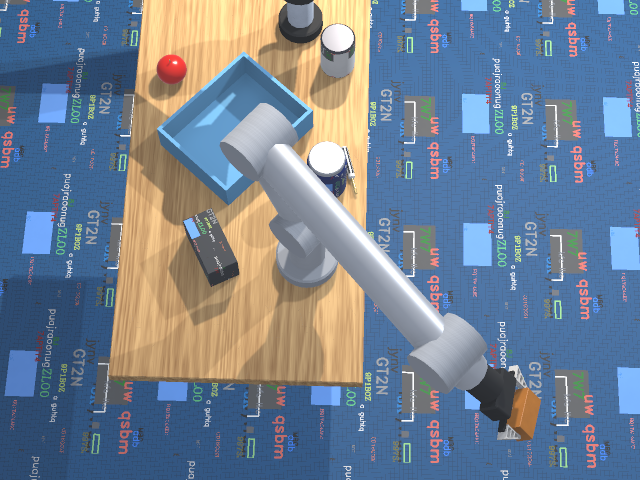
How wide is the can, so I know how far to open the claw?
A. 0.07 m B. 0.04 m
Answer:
A
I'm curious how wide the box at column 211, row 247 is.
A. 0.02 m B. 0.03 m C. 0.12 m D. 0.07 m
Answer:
D
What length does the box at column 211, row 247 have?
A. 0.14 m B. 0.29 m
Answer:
A
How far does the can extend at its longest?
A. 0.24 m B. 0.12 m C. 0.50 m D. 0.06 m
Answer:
B
